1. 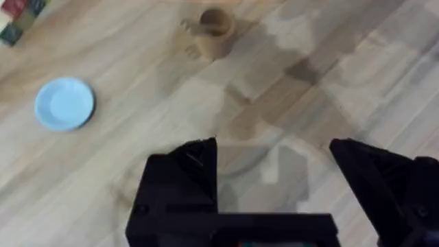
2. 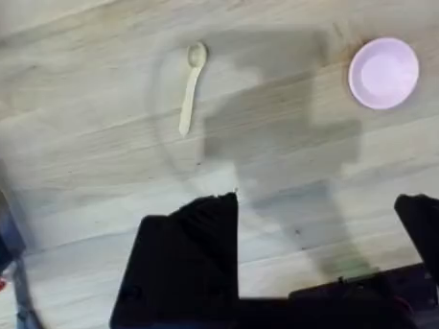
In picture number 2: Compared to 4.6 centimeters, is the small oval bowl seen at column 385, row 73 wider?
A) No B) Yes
B

